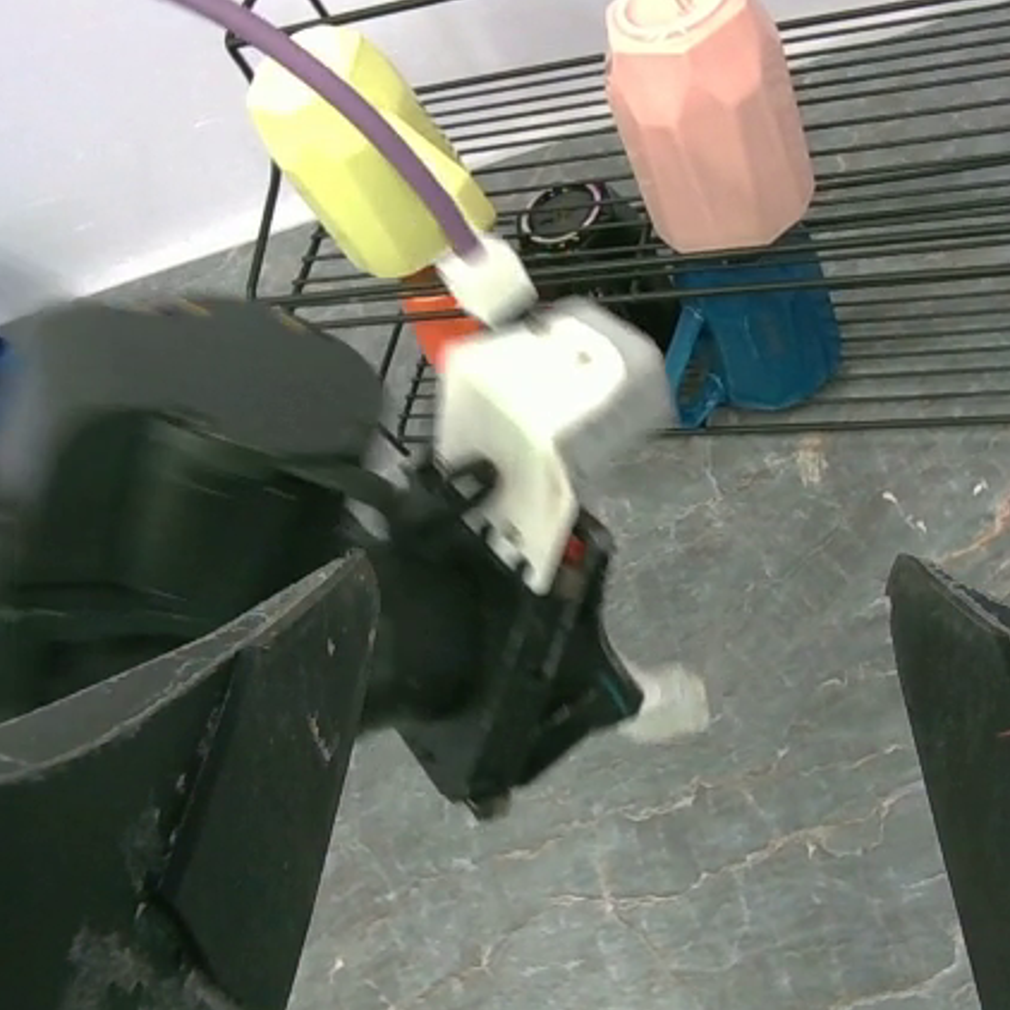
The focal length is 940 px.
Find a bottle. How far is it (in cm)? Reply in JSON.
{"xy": [697, 80], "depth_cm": 37.2}
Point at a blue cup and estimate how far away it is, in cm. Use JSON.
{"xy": [759, 348], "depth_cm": 50.3}
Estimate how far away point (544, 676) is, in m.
0.285
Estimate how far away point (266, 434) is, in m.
0.179
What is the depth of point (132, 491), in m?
0.176
